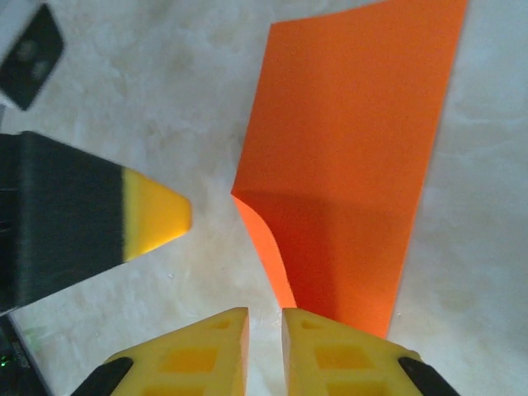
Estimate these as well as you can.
To center the paper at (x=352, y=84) on the gripper's axis, what sideways and vertical motion is required? Use a full sentence.
Answer: The planar move that aligns the end effector with the paper is 4 cm right and 6 cm up.
If the end effector travels 20 cm straight along where it's pointed, does it stop short of the paper? Answer yes or no.
Answer: No.
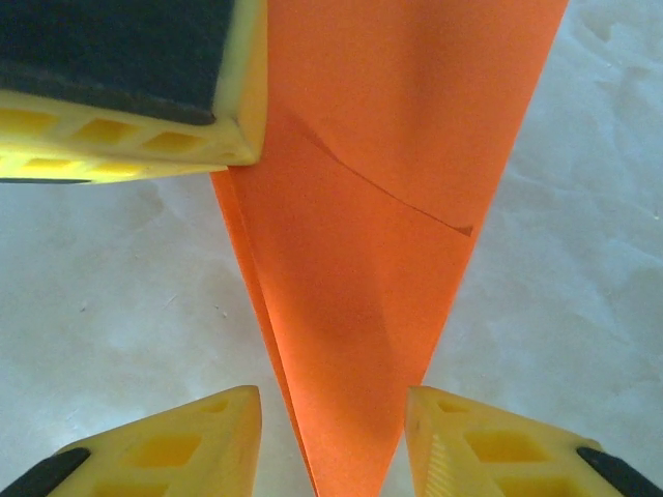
To center the paper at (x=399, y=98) on the gripper's axis, what sideways and vertical motion is required? Use a full sentence.
Answer: The planar move that aligns the end effector with the paper is 2 cm right and 6 cm up.
If the end effector travels 5 cm straight along where it's pointed, does it stop short of the paper? Answer yes or no.
Answer: Yes.
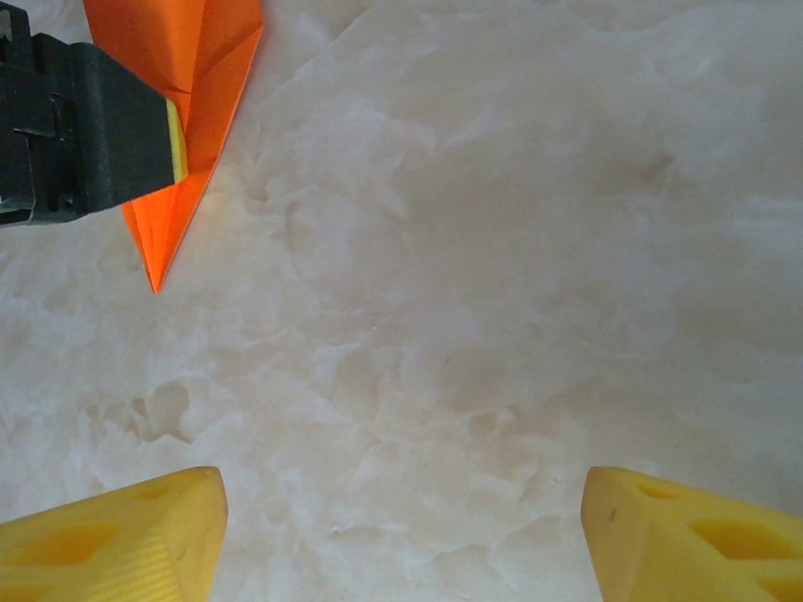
To center the orange-red paper plane on the gripper's axis, what sideways and vertical motion is required? Use a full sentence.
Answer: The planar move that aligns the end effector with the orange-red paper plane is 10 cm left and 8 cm up.
If the end effector travels 10 cm straight along where it's pointed, does it stop short of the orange-red paper plane? Answer yes or no.
Answer: Yes.
